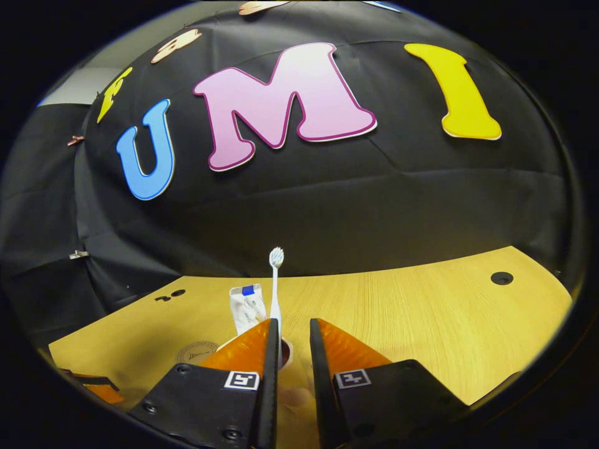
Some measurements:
camera to the spot at (449,213) distance pls
Answer in a sentence.

Seen from the camera, the spot at (449,213) lies at a depth of 12.9in.

From where this photo was taken, how far away is the spot at (306,330)? Answer in a sentence.

Looking through the camera, the spot at (306,330) is about 10.9in away.

Could you estimate how far the spot at (205,163) is from the camera? Answer in a sentence.

The spot at (205,163) is at a depth of 15.8in.

Which one's further back, the spot at (312,224) or the spot at (153,262)? Answer in a sentence.

From the camera's viewpoint, the farther of the spot at (312,224) and the spot at (153,262) is the spot at (153,262).

Estimate how far from the lens the spot at (400,318) is. Answer in a sentence.

The spot at (400,318) appears at a camera distance of 9.7in.

